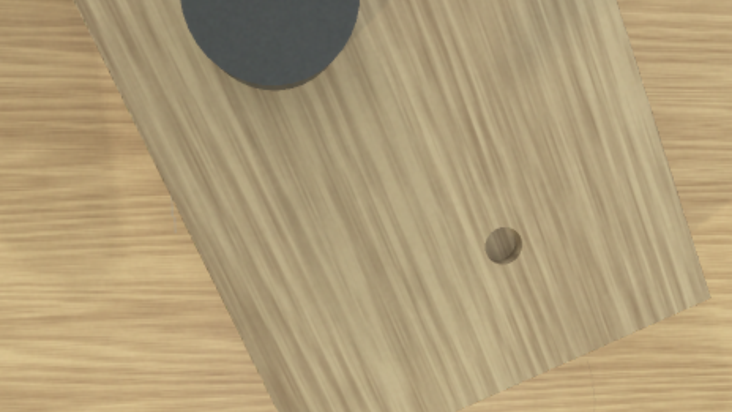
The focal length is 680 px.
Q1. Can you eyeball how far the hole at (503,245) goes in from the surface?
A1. 7 millimetres.

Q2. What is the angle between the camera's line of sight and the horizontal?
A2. 80°.

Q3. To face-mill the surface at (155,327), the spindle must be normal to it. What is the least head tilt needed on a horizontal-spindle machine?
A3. 90°.

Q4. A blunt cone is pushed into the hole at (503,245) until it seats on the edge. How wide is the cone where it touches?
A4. 13 millimetres.

